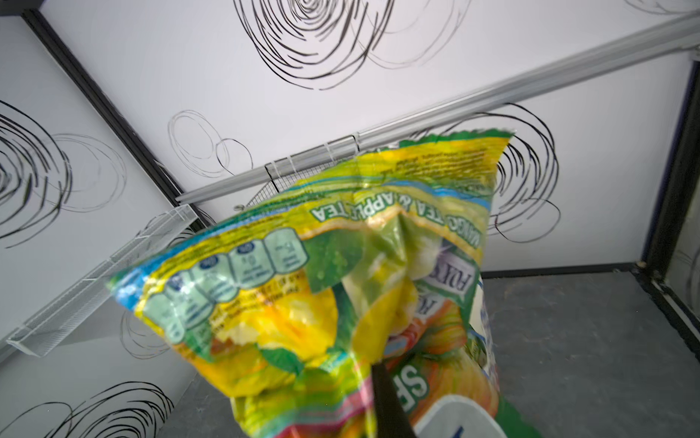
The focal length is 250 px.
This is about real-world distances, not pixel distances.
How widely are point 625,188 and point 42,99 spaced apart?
132.7cm

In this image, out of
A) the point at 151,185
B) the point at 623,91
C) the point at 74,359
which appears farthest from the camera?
the point at 151,185

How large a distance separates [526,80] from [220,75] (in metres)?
0.625

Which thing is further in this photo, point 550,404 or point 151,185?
point 151,185

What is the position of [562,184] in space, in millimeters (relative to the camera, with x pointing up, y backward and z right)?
(67, -528, 431)

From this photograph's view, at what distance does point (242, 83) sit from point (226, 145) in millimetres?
184

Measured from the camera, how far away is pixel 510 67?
17.33 inches

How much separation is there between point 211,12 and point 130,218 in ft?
1.936

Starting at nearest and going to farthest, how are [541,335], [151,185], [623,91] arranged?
[623,91]
[541,335]
[151,185]

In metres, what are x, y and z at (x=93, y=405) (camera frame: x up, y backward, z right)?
(-0.435, -0.599, -0.641)

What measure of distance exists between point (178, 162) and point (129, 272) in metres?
0.888

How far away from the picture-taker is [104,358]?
2.063ft

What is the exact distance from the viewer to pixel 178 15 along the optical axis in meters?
0.523

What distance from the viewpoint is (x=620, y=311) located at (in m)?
0.496

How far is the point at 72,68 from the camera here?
64.1 cm

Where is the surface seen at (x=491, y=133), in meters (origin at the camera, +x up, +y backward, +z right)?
(0.032, -0.101, 0.056)

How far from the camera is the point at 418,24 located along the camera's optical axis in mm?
436

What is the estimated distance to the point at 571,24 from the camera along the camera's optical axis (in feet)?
1.295

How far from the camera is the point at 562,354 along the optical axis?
18.79 inches

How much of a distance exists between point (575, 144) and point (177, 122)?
94.0 centimetres

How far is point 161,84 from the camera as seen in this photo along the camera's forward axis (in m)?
0.630

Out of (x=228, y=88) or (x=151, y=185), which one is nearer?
(x=228, y=88)

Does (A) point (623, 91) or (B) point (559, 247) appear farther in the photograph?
(B) point (559, 247)
